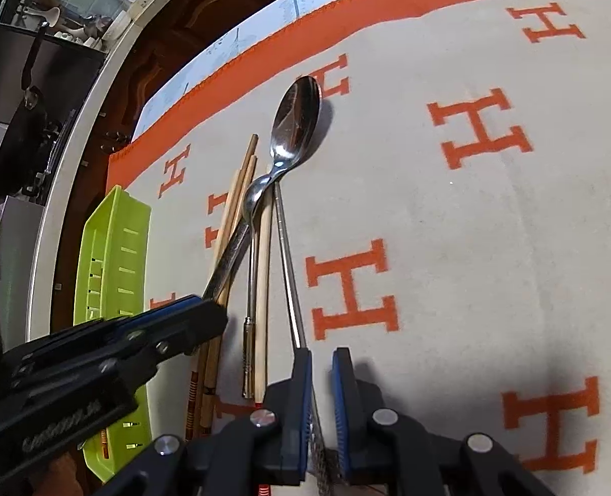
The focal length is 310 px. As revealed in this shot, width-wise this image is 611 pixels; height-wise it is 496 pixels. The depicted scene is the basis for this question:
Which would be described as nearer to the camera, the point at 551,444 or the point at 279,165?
the point at 551,444

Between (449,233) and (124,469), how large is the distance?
5.84 inches

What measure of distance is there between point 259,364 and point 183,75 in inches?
17.14

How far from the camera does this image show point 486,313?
113mm

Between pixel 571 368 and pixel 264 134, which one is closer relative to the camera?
pixel 571 368

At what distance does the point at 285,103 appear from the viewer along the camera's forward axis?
189mm

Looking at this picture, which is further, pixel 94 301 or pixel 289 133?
pixel 94 301

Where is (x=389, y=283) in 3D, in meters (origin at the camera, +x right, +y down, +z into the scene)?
(0.039, 0.016, 0.142)

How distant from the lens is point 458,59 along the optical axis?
0.149 meters

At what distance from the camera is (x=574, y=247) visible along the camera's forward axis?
3.78 inches

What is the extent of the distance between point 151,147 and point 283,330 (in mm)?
319

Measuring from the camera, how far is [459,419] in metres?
0.106

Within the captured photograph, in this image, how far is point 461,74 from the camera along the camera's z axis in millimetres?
146

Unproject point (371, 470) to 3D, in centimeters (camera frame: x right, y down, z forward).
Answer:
(1.6, 5.4, 6.1)

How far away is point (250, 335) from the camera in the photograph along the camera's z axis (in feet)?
0.579

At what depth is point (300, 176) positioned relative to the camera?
0.629 feet

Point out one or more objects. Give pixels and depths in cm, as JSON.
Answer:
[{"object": "fork", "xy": [292, 281], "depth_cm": 17.3}]

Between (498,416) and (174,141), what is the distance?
1.214ft
